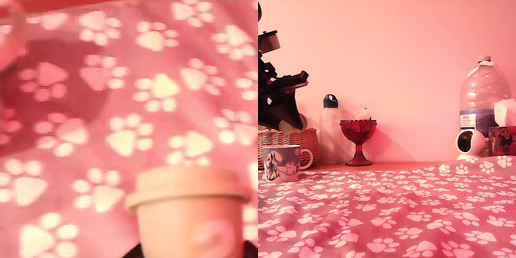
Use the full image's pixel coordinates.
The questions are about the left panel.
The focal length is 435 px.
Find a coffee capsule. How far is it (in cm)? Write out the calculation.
Position in the image: (188, 247)
Opposite edges: (142, 253), (242, 253)
Span in the image = 242 - 142 = 100 px
True span ≈ 2.6 cm
Depth = focal length · true span / span in the image = 435 · 2.6 / 100 = 11.3 cm
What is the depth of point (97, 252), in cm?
24.8
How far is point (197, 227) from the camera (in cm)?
10.6
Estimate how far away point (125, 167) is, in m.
0.276
